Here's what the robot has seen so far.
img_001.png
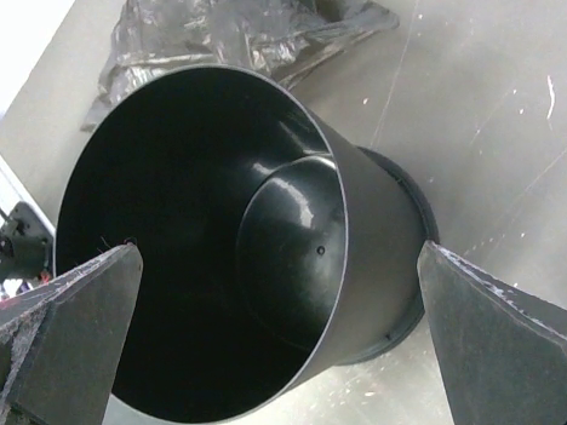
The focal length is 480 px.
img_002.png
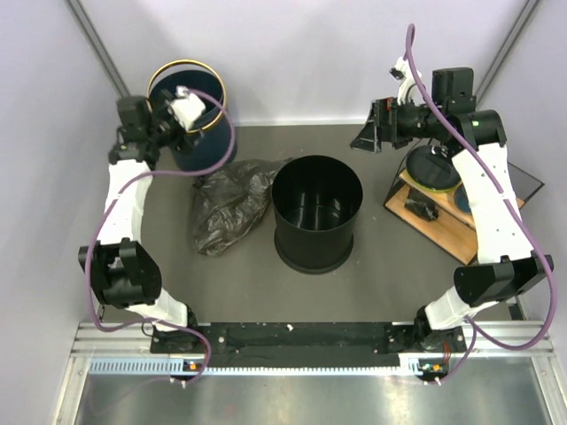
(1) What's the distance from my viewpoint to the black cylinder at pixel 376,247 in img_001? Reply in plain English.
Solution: It's about 0.275m away.
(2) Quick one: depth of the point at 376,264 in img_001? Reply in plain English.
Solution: Maybe 0.278m.
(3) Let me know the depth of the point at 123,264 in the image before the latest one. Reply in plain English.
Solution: It's about 0.136m away.
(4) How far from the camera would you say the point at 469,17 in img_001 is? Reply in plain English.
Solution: It's about 0.475m away.
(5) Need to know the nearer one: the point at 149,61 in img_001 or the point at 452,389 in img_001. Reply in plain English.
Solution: Closer: the point at 452,389 in img_001
